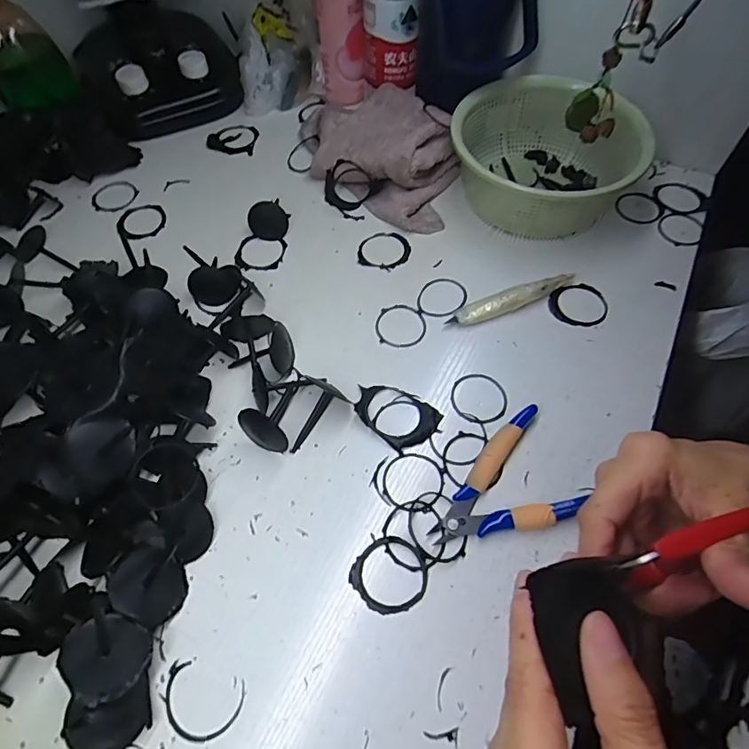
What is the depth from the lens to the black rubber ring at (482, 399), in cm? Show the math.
Edge pixels: (449, 399), (507, 399)
Actual size across the line of sight ≈ 4.6 cm
Size in pixels = 507 - 449 = 58 px
Focal length ≈ 490 px
Depth = focal length · actual size / size in pixels = 490 · 4.6 / 58 = 38.9 cm
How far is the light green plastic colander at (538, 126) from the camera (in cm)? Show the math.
Edge pixels: (454, 149), (655, 149)
Actual size across the line of sight ≈ 19.4 cm
Size in pixels = 655 - 454 = 201 px
Depth = focal length · actual size / size in pixels = 490 · 19.4 / 201 = 47.3 cm
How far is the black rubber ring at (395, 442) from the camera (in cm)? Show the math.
Edge pixels: (359, 387), (436, 430)
Actual size across the line of sight ≈ 6.8 cm
Size in pixels = √((436 - 359)² + (430 - 387)²) = 88 px
Depth = focal length · actual size / size in pixels = 490 · 6.8 / 88 = 37.9 cm
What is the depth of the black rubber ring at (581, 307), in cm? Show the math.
Edge pixels: (547, 305), (608, 305)
Actual size across the line of sight ≈ 5.3 cm
Size in pixels = 608 - 547 = 61 px
Depth = focal length · actual size / size in pixels = 490 · 5.3 / 61 = 42.6 cm
